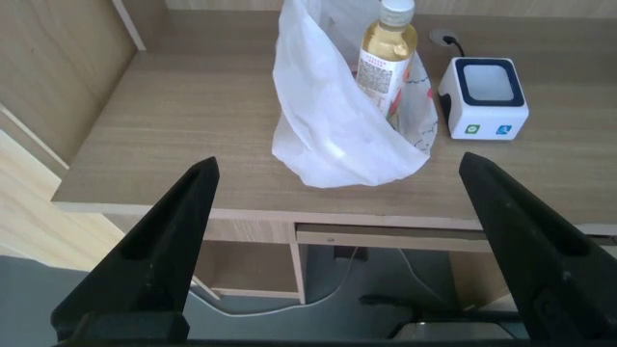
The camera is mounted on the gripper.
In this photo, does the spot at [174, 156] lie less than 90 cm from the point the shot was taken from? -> Yep.
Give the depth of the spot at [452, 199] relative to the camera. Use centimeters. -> 41.9
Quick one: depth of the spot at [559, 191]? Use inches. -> 16.9
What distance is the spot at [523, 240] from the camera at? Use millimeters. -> 90
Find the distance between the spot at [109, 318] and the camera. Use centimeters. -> 6.6
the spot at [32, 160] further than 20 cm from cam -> Yep.
